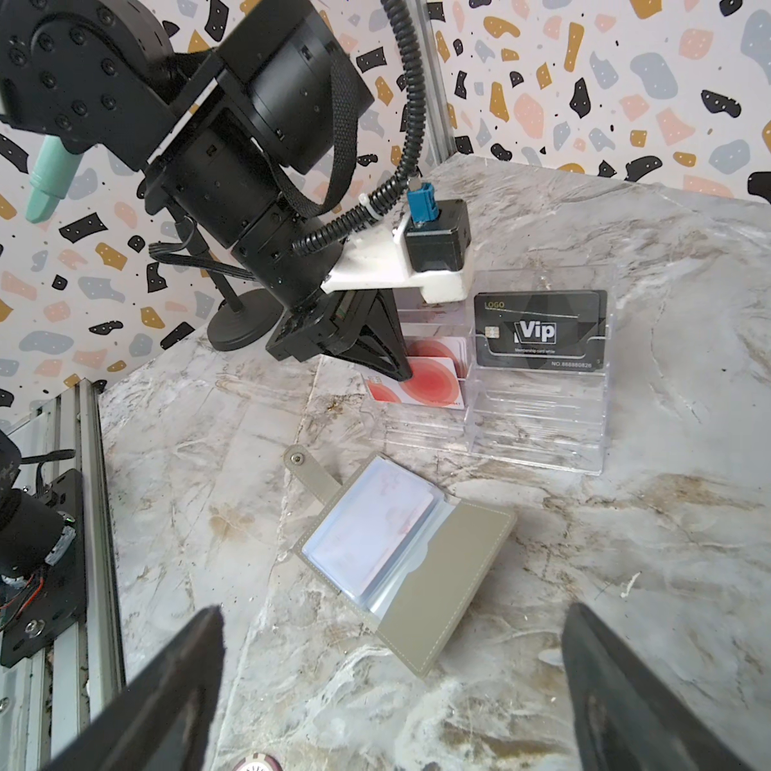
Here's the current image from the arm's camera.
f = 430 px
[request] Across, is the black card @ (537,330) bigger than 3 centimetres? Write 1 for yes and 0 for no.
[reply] 1
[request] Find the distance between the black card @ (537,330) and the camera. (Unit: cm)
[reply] Depth: 31.7 centimetres.
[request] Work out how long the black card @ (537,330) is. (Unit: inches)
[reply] Maybe 3.5 inches.
